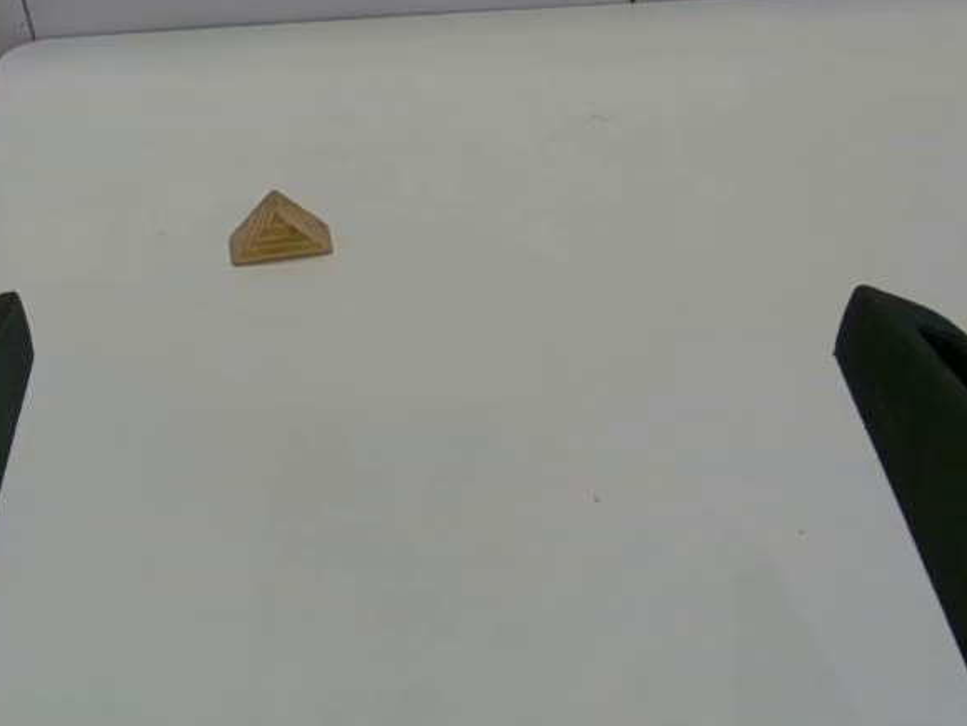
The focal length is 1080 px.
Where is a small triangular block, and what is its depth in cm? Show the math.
Position in the image: (284, 232)
Edges: (235, 231), (319, 220)
Span in the image = √((319 - 235)² + (231 - 220)²) = 85 px
Actual span ≈ 4.0 cm
Depth = focal length · actual span / span in the image = 1080 · 4.0 / 85 = 50.8 cm
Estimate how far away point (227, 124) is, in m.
0.612
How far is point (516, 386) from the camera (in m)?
0.431
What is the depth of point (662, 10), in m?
0.693
